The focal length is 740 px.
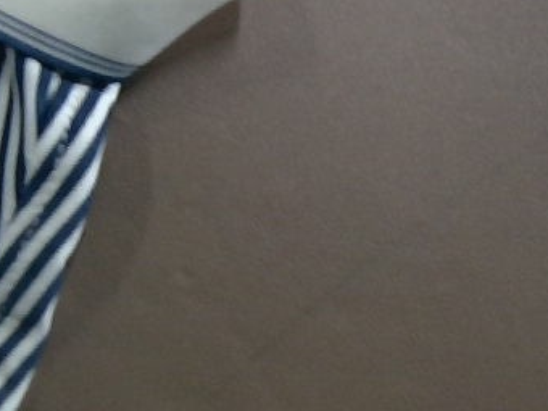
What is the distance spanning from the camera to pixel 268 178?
18.0cm

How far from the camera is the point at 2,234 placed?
0.545ft

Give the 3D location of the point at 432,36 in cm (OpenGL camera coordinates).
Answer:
(4.0, 4.2, -18.6)

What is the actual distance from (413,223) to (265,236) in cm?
3.7

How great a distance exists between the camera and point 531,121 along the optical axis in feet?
0.611

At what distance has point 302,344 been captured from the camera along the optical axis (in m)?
0.177

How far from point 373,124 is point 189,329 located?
0.066 m

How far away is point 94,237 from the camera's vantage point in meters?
0.175

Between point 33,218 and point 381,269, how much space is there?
0.081 meters

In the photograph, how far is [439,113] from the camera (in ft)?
0.605

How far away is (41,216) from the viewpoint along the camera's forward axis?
0.542ft

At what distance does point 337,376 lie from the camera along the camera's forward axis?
17.8cm

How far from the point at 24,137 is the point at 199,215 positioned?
43 mm

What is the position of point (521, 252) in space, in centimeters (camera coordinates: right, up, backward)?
(6.1, -1.2, -18.4)

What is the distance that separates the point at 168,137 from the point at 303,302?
51 millimetres

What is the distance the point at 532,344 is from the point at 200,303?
0.082 metres

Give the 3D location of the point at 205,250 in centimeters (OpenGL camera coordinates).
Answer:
(-1.6, -1.1, -17.7)

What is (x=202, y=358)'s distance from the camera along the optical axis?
0.575 ft
